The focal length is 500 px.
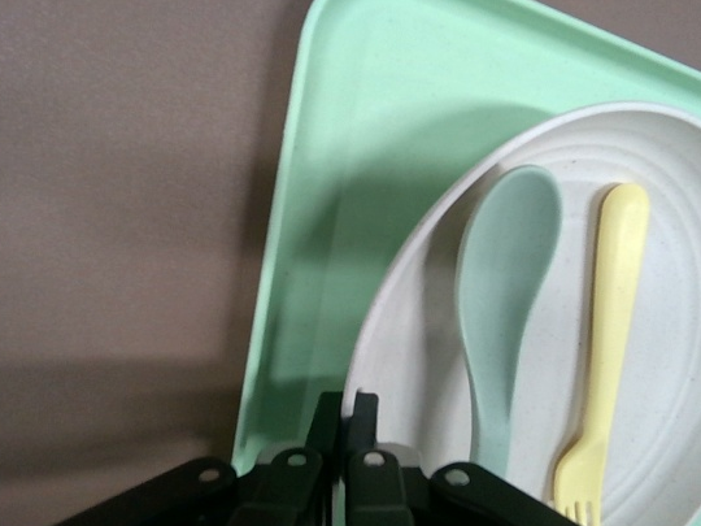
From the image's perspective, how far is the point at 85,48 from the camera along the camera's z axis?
5.35 inches

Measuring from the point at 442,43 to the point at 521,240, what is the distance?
2.79 inches

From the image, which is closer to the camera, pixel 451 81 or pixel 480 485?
pixel 480 485

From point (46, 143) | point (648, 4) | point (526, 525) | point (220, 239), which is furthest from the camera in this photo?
point (648, 4)

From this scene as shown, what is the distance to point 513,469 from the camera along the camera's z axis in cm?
18.8

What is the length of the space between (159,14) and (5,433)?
126 millimetres

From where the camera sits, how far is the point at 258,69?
5.97 inches

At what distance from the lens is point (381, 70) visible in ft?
0.514

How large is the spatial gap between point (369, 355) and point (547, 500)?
10.7cm

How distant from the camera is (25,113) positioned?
135 mm

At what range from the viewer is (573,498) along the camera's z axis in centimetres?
19.3

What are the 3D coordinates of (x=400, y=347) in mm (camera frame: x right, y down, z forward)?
(16, 27, 159)

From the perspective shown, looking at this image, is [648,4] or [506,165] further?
[648,4]

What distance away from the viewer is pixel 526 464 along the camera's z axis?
189 mm

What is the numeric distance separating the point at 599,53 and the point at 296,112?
0.121 m

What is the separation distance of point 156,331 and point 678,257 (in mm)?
189

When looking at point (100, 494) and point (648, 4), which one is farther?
point (648, 4)

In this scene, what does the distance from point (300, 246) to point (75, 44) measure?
8.1 centimetres

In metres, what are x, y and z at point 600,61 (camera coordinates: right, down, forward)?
(0.096, -0.077, 0.185)

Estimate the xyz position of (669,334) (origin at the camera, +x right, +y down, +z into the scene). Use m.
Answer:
(0.128, 0.029, 0.194)

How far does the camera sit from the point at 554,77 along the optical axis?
182 mm

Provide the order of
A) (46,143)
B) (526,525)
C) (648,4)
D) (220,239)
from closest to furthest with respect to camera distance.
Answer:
(526,525) → (46,143) → (220,239) → (648,4)

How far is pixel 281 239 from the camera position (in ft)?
0.520
